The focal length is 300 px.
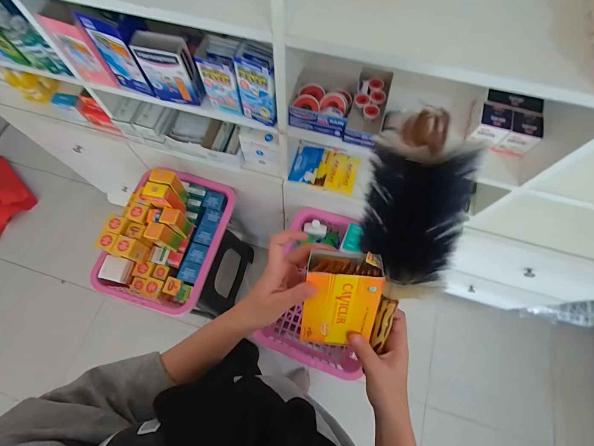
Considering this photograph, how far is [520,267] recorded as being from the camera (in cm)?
88.1

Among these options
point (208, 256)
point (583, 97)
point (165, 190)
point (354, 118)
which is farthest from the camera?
point (208, 256)

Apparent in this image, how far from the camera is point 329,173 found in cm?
82.8

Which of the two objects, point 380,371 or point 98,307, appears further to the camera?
point 98,307

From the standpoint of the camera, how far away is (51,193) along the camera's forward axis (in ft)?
5.063

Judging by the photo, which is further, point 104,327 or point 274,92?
point 104,327

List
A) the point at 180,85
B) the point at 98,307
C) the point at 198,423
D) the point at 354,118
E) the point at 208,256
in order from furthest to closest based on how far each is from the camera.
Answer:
the point at 98,307
the point at 208,256
the point at 354,118
the point at 180,85
the point at 198,423

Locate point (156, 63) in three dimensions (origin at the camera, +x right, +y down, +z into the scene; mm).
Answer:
(-269, -304, 550)

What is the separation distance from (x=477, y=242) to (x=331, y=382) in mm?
907

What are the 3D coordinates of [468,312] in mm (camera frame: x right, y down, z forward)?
(1017, 530, 1818)

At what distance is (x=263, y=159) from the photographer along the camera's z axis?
2.684ft

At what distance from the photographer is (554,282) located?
849 mm

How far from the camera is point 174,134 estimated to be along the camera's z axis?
32.28 inches

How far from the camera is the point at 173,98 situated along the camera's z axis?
632 millimetres

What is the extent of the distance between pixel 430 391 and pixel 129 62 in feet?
7.021

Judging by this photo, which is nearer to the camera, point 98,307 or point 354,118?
point 354,118

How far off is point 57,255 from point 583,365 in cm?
260.7

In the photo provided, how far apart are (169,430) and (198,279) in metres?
0.620

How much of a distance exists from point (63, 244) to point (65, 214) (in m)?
0.174

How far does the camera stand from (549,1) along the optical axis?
19.35 inches

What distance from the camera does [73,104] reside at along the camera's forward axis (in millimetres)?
826

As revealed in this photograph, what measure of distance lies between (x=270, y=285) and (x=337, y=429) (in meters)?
0.318

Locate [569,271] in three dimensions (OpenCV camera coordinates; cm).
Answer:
(72.5, 13.0, 82.6)
